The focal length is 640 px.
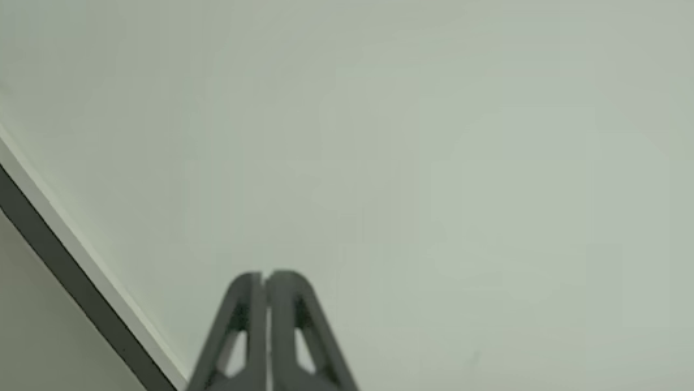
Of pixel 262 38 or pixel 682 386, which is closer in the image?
pixel 262 38

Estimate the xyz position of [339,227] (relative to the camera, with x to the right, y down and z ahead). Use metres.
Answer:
(-0.009, 0.037, 0.728)

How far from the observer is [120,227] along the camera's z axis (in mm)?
729

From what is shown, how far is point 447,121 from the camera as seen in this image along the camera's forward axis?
2.191 feet

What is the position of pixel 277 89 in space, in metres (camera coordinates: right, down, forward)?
(-0.070, -0.107, 0.648)

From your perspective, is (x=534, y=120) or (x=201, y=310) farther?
(x=201, y=310)

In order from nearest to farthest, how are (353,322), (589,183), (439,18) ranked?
(439,18), (589,183), (353,322)

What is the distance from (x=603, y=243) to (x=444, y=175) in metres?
0.196

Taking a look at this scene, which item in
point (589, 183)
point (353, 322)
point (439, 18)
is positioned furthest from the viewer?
point (353, 322)

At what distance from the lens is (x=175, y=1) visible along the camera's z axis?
604mm

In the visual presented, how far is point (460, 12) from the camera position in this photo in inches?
24.26

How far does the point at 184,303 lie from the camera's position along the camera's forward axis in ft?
2.573

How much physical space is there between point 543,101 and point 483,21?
0.102m

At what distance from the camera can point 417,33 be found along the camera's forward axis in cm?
62.4

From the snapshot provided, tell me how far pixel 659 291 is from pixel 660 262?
4.1 cm

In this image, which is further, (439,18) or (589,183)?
(589,183)

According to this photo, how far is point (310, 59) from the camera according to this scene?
0.634m

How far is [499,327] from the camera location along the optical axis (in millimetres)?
797

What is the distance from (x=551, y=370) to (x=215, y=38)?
57.7 centimetres

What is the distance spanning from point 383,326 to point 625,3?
17.01 inches

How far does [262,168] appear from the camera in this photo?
690 mm

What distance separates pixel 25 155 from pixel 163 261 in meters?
0.202

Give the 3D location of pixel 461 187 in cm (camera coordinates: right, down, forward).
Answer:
(12.0, -0.8, 70.4)
